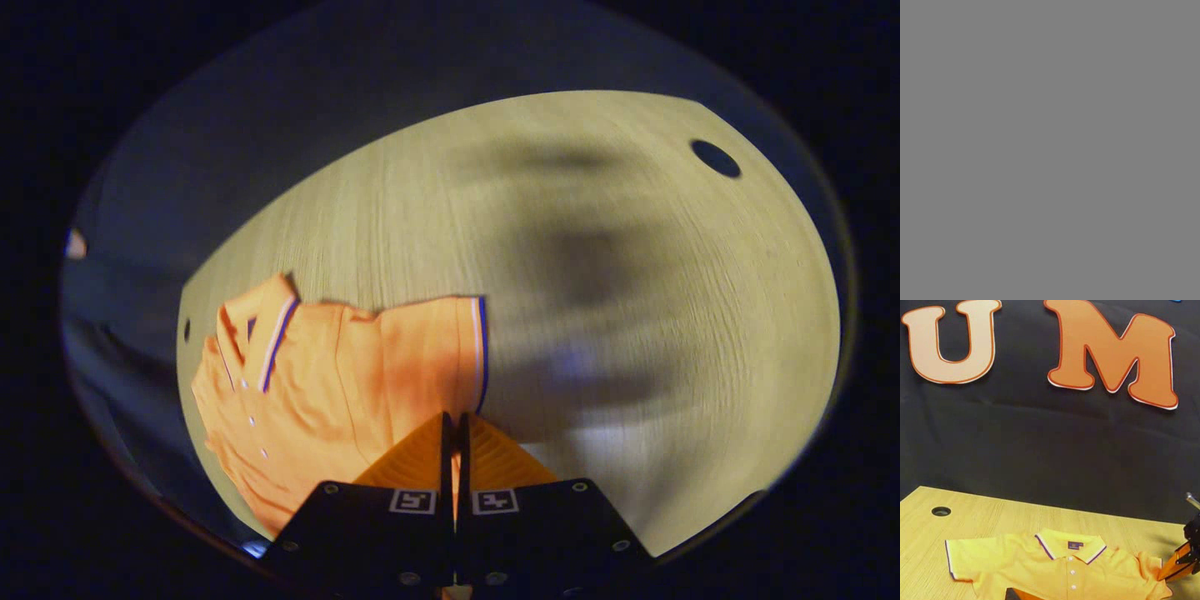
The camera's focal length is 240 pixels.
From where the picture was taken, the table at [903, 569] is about 33.3 centimeters away.
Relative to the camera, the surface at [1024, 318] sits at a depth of 58.5 centimeters.
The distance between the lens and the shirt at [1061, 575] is 42.9 centimeters.
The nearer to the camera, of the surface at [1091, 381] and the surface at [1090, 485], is the surface at [1091, 381].
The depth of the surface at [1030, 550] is 50.1 centimeters.
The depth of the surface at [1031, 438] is 69.3 centimeters.
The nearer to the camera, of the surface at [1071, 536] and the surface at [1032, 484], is the surface at [1071, 536].
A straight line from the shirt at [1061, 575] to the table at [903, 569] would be 31.8 centimeters long.
